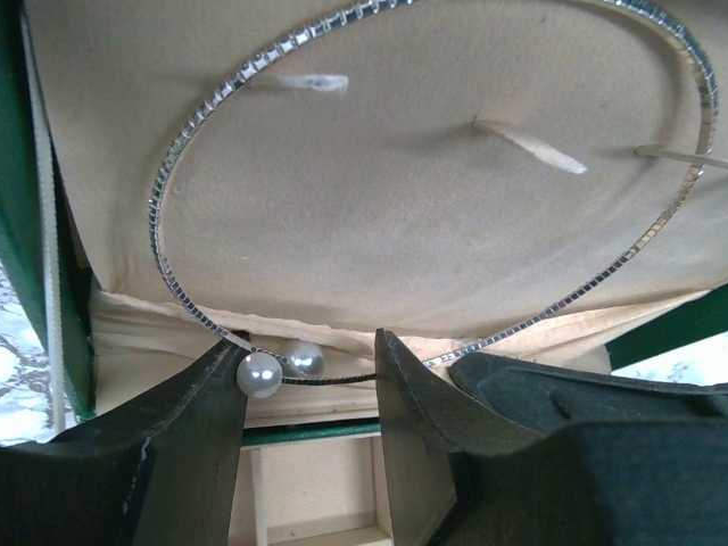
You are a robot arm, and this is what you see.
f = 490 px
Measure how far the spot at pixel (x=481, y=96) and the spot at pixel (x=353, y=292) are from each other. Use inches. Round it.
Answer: 3
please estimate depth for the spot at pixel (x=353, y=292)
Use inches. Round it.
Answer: 5
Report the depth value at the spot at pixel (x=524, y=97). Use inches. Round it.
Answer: 3
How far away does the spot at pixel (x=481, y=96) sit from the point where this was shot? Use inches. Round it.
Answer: 3
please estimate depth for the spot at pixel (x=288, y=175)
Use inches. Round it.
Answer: 4
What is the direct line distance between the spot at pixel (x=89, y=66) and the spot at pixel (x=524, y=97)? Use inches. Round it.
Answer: 3
